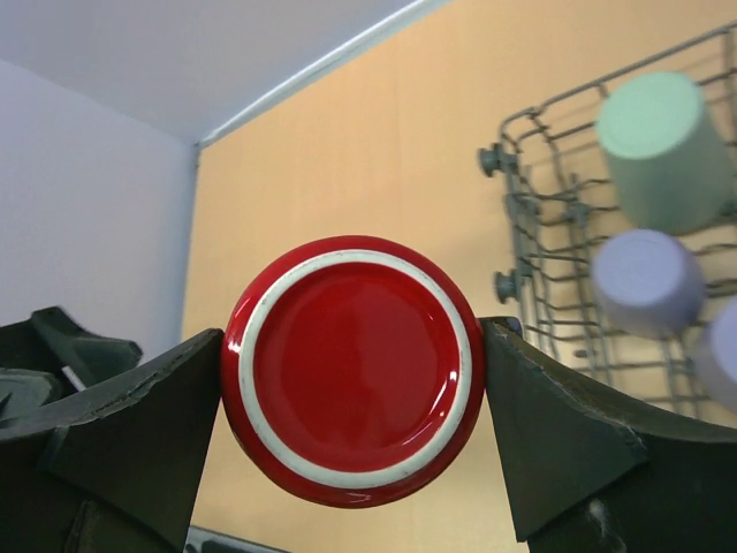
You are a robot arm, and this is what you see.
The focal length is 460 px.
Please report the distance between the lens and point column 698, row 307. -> Around 321 mm
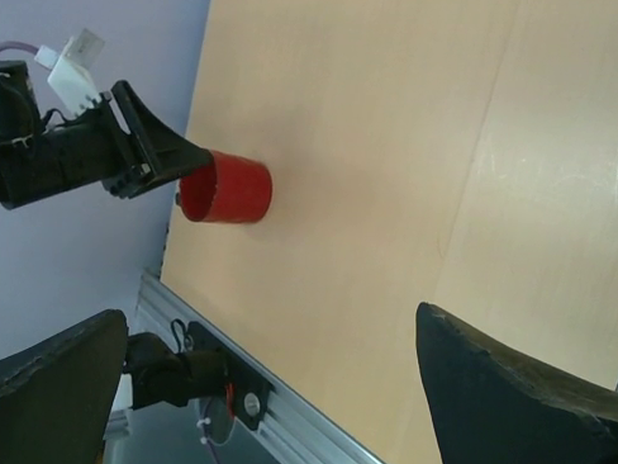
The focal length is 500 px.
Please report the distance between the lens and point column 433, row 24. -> Around 458 mm
